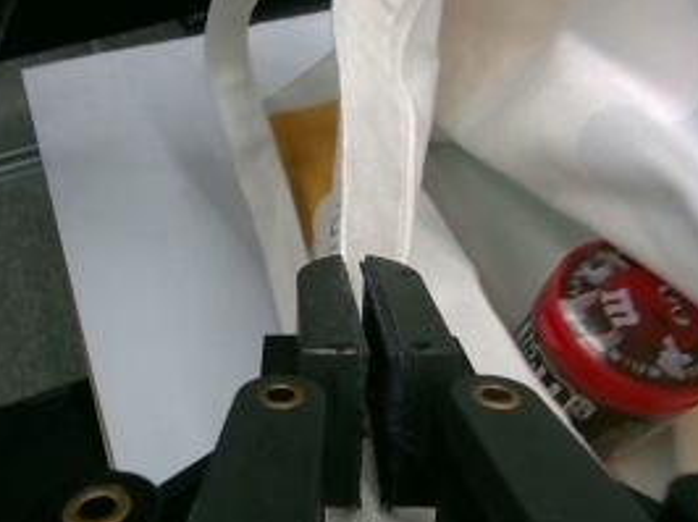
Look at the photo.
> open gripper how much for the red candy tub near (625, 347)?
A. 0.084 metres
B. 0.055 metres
B. 0.055 metres
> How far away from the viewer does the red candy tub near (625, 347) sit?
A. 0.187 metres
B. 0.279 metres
A. 0.187 metres
